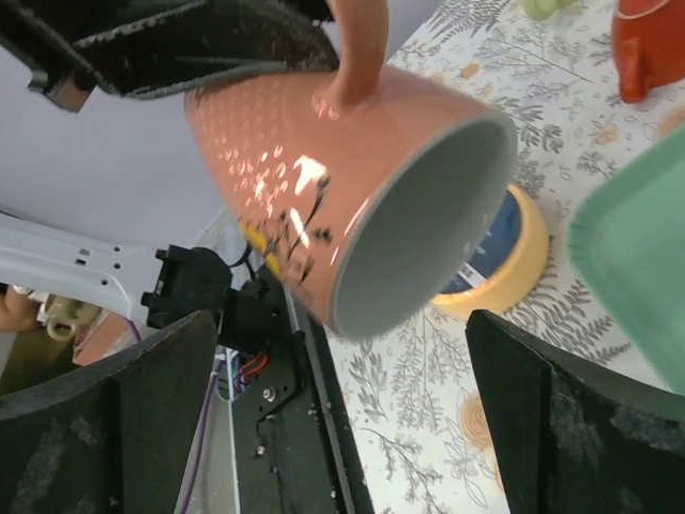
> Tell me which way, left or right, the TCP should go for the green tray at (678, 227).
Options: right | left
right
> How much more forward travel do the fingers need to be level with the green tray at (678, 227)?
Options: 6 cm | 11 cm | 1 cm | 3 cm
11 cm
> How distant is the salmon floral mug at (360, 157) from the gripper fingertips?
Options: 9 cm | 6 cm
6 cm
